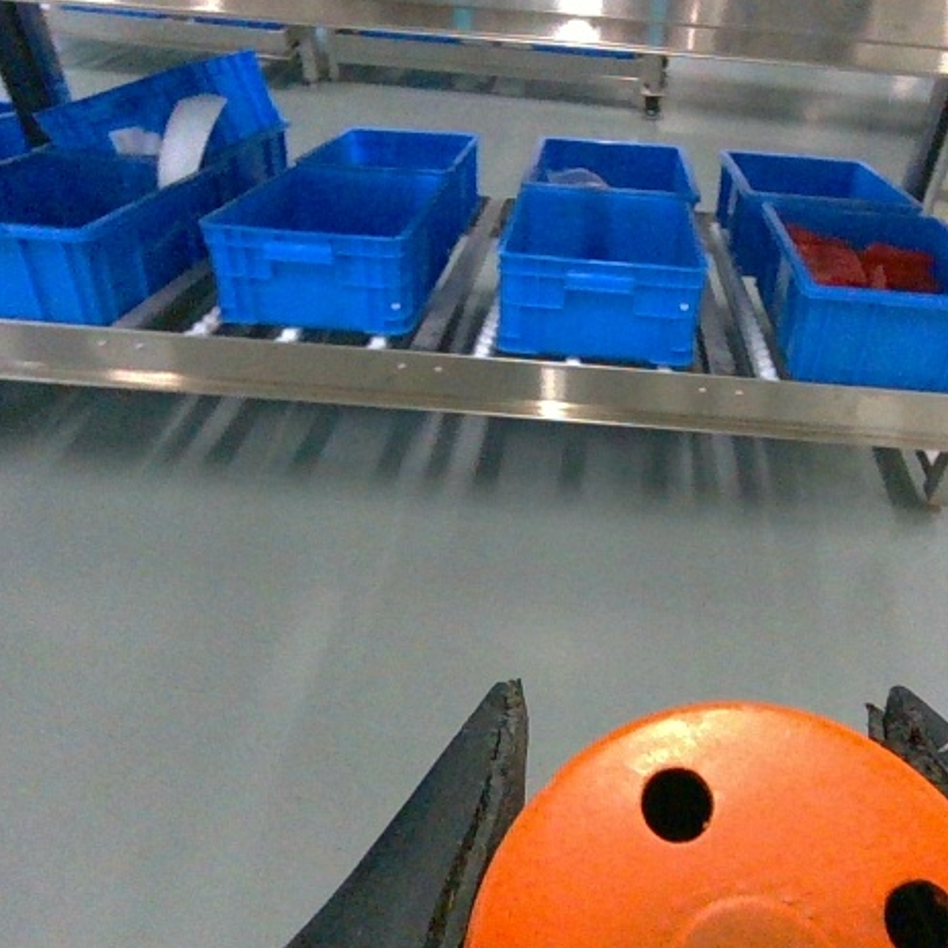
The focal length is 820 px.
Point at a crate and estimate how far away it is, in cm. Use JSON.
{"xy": [571, 276], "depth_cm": 126.5}
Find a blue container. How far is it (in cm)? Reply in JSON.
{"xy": [834, 180], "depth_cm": 207.7}
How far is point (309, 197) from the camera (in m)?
1.655
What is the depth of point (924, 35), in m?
0.972
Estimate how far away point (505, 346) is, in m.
1.348
